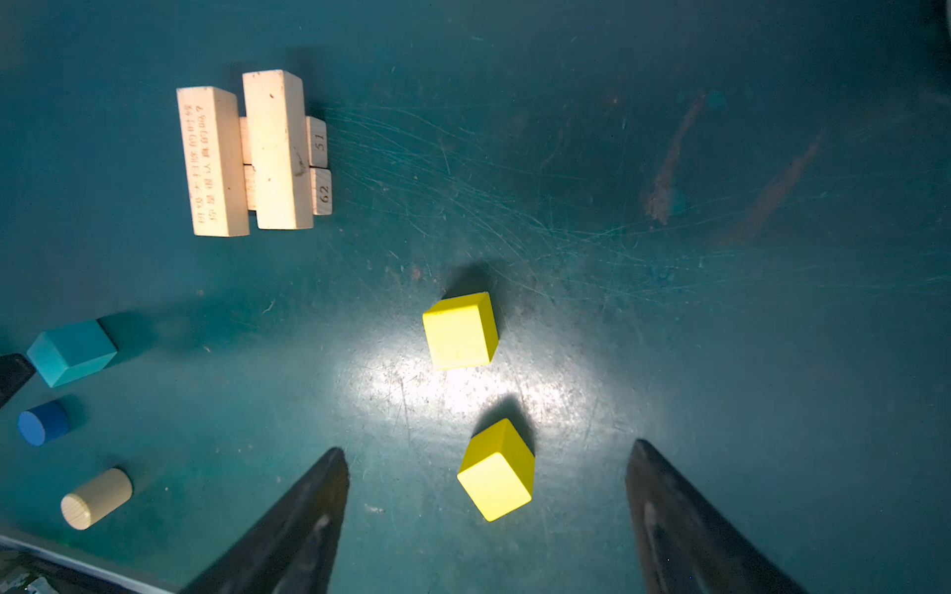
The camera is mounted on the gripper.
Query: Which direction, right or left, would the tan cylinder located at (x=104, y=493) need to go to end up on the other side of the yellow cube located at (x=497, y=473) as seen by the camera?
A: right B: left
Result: A: right
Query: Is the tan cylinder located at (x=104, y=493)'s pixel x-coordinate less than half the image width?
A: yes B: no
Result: A: yes
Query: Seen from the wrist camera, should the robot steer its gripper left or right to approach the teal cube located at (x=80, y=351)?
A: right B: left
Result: B: left
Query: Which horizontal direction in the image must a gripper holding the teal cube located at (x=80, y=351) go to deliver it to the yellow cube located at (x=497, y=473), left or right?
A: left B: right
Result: B: right
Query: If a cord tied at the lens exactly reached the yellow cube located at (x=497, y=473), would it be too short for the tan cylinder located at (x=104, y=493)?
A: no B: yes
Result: B: yes
